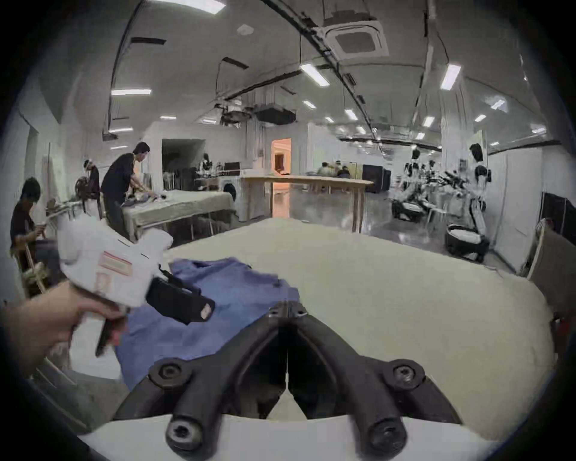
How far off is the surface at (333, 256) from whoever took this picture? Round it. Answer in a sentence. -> Its depth is about 0.7 m.
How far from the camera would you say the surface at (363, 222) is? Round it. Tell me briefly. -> Depth: 3.0 m.
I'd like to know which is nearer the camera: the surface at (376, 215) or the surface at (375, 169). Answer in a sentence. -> The surface at (376, 215) is nearer.
